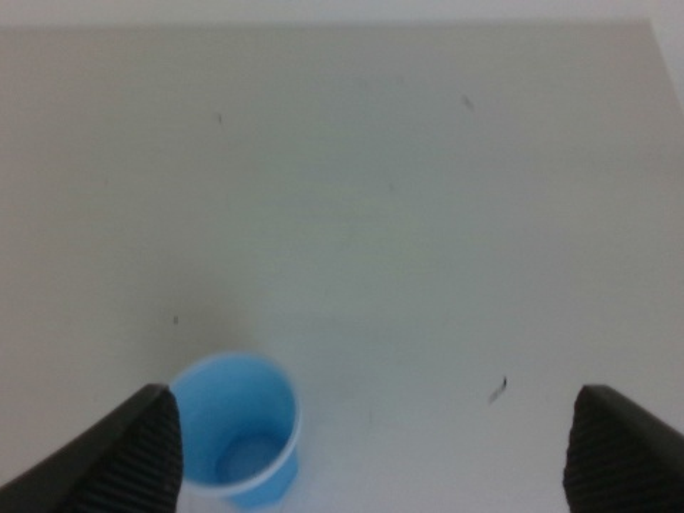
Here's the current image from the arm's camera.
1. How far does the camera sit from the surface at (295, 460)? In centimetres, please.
Approximately 32.9 centimetres
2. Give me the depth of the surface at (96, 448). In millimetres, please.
Approximately 89 millimetres
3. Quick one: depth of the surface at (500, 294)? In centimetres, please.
Approximately 41.6 centimetres
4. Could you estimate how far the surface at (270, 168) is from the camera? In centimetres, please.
Approximately 50.0 centimetres
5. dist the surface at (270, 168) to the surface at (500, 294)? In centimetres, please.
Approximately 20.1 centimetres
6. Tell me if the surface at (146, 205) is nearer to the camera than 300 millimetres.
Nope
